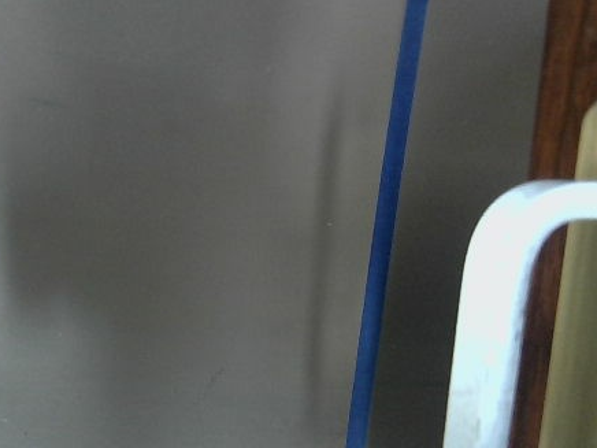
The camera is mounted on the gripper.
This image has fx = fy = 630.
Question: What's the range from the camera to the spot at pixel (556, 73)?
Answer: 16.2 cm

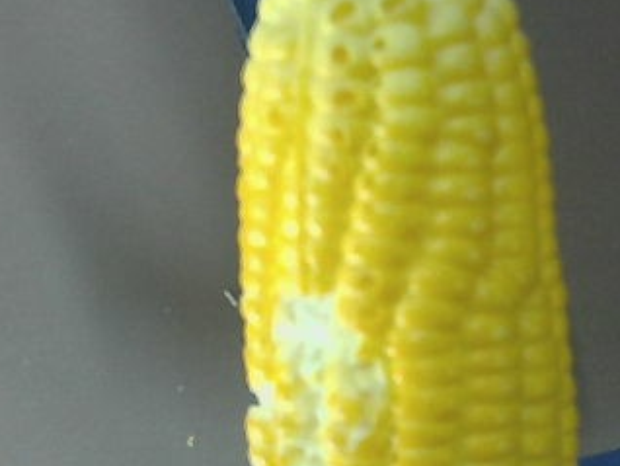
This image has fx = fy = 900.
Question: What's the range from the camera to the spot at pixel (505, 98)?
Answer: 11.4 cm

